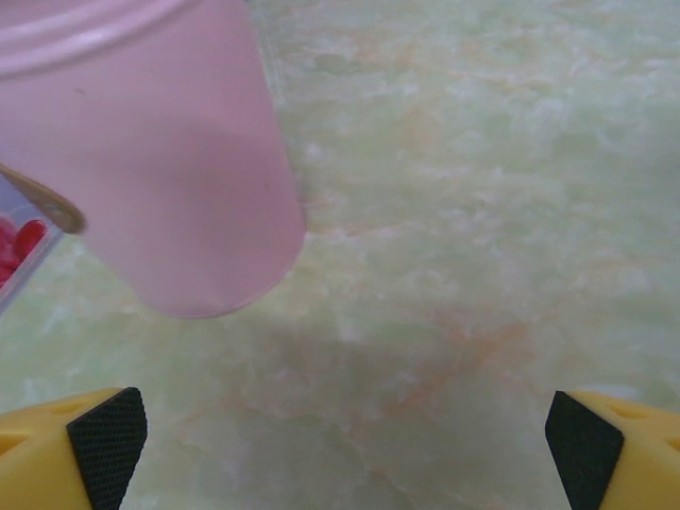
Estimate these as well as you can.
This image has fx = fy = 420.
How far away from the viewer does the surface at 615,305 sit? Around 191 millimetres.
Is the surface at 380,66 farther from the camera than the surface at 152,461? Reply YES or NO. YES.
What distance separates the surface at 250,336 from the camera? Around 203 millimetres.
